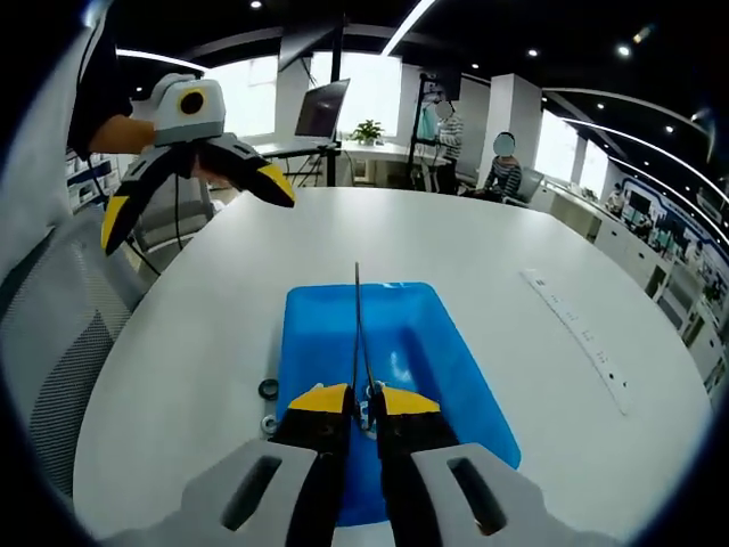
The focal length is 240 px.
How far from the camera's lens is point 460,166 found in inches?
142.45

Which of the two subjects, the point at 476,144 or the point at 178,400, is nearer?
the point at 178,400

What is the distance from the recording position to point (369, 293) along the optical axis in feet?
0.66

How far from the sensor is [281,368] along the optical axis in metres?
0.13

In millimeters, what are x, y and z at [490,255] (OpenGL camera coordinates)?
(220, 40, -386)

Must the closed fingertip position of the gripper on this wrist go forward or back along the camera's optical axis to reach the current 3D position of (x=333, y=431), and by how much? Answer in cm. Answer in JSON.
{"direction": "back", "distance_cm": 5.7}

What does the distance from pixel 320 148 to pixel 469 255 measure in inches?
22.11

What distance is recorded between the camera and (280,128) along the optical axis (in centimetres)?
343.6

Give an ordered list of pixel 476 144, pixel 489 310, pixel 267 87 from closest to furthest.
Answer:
pixel 489 310, pixel 267 87, pixel 476 144

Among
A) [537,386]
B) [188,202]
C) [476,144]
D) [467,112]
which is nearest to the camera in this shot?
[537,386]

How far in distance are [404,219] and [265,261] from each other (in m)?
0.30

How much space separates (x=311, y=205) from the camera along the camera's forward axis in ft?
1.70

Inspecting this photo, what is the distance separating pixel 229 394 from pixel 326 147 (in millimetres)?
723

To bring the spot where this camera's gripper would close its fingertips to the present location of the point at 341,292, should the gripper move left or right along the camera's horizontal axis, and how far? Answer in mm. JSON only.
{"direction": "left", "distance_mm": 24}

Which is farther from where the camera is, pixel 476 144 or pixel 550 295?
pixel 476 144

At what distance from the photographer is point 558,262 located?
401mm

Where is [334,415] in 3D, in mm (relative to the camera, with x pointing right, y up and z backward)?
(-12, -51, -79)

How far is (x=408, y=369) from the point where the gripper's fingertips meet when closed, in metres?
0.07

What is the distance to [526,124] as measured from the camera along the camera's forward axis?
2704mm

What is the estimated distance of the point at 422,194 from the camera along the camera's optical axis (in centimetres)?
68.9

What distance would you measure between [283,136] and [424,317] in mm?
4448

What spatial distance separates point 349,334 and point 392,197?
0.49 m

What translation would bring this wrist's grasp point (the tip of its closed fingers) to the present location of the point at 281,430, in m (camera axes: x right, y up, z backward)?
(-0.032, 0.011, 0.060)

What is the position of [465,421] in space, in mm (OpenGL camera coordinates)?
(66, -96, -130)

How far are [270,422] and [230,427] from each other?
3.2cm

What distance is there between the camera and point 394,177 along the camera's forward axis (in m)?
2.61

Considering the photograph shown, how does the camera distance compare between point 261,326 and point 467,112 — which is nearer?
point 261,326
